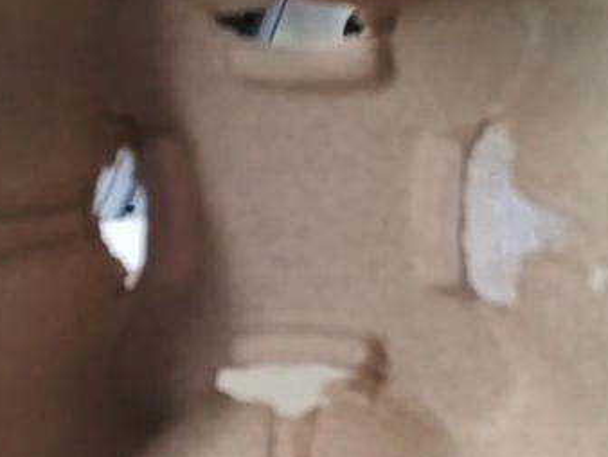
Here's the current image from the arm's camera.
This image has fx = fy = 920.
**Given 300 mm, is the point at (196, 425) nearer the camera than that? (Y/N)**
Y.

**The point at (81, 337) — depth (millimeters)?**
Somewhere near 106 mm.

**Distance of the point at (294, 454) from the lens (millimeters)?**
Looks like 104 mm.

